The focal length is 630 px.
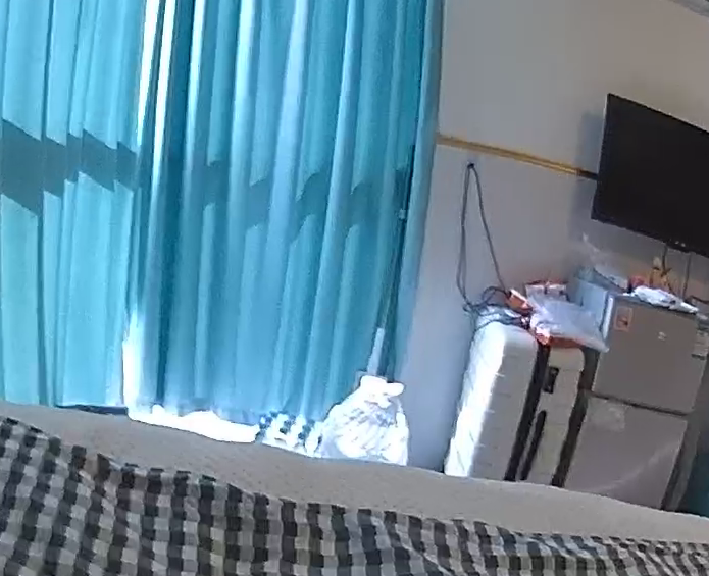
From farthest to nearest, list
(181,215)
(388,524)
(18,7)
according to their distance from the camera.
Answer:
(181,215) → (18,7) → (388,524)

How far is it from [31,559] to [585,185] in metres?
2.08

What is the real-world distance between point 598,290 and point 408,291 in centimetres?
63.4

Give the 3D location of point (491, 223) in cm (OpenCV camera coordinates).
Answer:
(46.0, -22.4, 207.3)

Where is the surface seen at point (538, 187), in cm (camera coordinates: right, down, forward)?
(62.6, -35.4, 205.1)

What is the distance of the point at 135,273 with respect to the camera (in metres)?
2.04

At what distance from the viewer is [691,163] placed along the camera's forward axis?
196.9 cm

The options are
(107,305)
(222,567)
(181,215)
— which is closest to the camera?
(222,567)

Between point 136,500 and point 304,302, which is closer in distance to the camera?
point 136,500

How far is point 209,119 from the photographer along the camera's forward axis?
6.773ft

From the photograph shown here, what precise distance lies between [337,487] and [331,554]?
0.08 metres

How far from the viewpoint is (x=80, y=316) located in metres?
1.71

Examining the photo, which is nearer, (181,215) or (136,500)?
(136,500)

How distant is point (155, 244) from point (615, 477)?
1.68m

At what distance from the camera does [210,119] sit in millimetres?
2067

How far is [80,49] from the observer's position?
1378 millimetres

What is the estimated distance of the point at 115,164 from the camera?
1810mm

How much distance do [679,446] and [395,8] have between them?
65.59 inches

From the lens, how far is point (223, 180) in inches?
82.76

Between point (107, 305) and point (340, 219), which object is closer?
point (107, 305)

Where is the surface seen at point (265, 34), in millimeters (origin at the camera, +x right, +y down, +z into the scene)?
(-255, -881, 2034)

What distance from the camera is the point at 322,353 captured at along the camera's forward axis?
2189 millimetres

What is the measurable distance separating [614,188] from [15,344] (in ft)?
6.02
